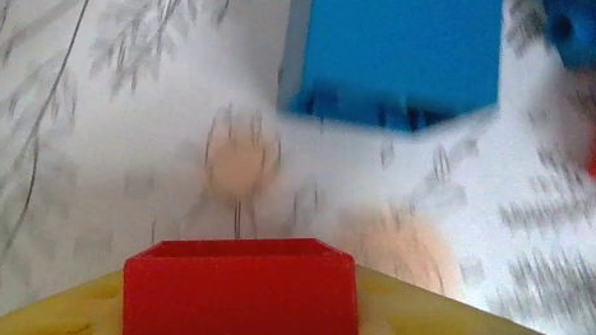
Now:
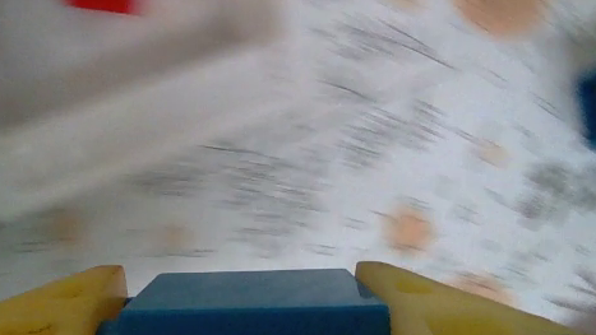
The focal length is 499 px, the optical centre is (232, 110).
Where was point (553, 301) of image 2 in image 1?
[505, 216]
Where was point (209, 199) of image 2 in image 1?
out of view
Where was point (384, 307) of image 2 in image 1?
on the gripper
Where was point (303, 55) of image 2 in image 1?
out of view
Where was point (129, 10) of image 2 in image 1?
out of view
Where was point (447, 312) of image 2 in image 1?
on the gripper
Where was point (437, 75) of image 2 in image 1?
out of view
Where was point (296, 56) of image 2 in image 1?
out of view
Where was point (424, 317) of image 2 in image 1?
on the gripper
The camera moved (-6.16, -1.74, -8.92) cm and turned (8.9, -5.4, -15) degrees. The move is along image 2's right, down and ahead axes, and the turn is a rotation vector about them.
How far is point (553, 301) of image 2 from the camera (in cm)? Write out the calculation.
Same point in image 1: (505, 216)
Lens distortion: small
With the camera's turn undone = (505, 216) rotated by (-8.9, 5.4, 15) degrees = (535, 392)
Parallax in y = 392 − 301 = 91 px
Pixels from centre = 392 − 110 = 282 px
Depth = (focal length × move down − pixels from centre × move ahead) / parallax = (499 × (-1.74) − 282 × (-8.92)) / 91 = (-868.26 − (-2515.44)) / 91 = 1647.18 / 91 = 18.1 cm
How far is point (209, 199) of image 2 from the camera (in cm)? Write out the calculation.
Same point in image 1: out of view, so can't triangulate
Estimated depth ≈ 19.3 cm
